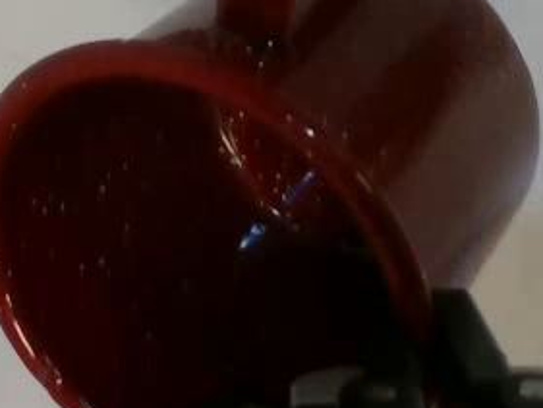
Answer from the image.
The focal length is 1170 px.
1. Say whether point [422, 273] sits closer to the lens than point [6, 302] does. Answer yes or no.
Yes.
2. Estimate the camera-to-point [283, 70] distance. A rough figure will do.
Approximately 16 cm.
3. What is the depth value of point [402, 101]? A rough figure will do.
Approximately 18 cm.
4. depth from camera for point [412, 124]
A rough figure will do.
Approximately 18 cm.
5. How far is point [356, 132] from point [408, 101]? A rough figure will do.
Approximately 2 cm.
